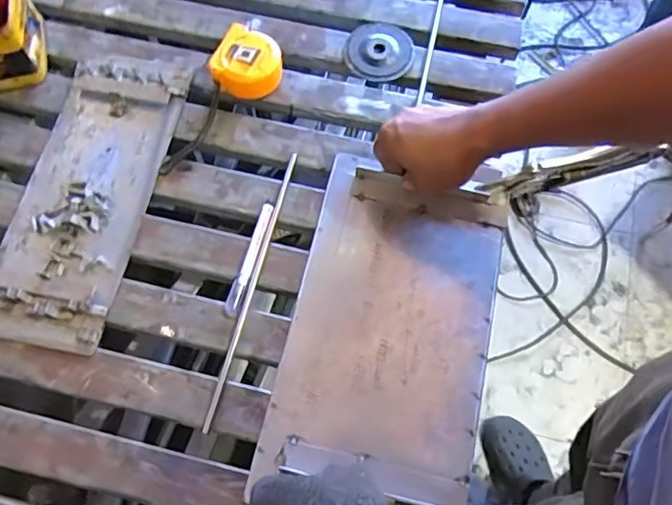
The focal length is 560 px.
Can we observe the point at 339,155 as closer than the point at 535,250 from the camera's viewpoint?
Yes

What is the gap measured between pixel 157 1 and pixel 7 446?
0.557 meters

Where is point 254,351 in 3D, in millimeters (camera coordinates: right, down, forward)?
(-83, 101, 576)

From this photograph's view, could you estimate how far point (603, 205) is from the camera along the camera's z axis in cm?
156.8

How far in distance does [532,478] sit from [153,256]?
103.7cm

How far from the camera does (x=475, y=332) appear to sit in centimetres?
58.0

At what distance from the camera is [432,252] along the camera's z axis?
61.6 centimetres

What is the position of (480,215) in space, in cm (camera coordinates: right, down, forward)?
(16.1, -4.1, 62.7)

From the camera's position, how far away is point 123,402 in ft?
1.806

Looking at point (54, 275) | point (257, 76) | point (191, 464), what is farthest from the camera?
point (257, 76)

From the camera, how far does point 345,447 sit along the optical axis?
540 millimetres

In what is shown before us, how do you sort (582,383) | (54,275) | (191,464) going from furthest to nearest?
(582,383) → (54,275) → (191,464)

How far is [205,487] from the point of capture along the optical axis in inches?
20.56

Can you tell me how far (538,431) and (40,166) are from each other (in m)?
1.254

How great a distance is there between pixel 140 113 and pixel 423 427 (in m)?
0.478

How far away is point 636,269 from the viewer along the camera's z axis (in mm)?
1526

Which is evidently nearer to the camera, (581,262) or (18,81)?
(18,81)

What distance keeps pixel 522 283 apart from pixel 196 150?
3.567 ft

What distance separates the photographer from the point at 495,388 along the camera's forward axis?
4.722ft

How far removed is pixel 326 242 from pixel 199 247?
0.139 metres

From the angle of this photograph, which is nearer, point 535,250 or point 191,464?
point 191,464

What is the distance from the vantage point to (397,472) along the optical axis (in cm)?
53.0

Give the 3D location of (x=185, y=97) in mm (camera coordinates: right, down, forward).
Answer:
(-181, -186, 677)
